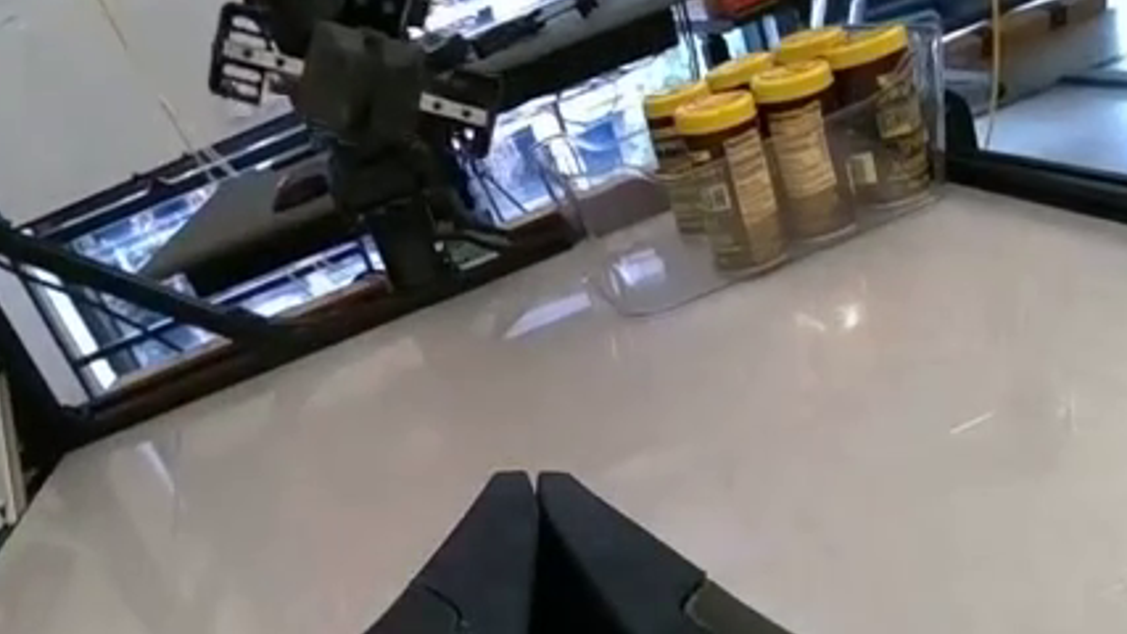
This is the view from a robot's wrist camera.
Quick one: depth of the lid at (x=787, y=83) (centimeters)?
52.6 cm
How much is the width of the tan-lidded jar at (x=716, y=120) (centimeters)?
4.5 cm
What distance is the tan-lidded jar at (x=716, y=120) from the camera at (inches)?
20.5 in
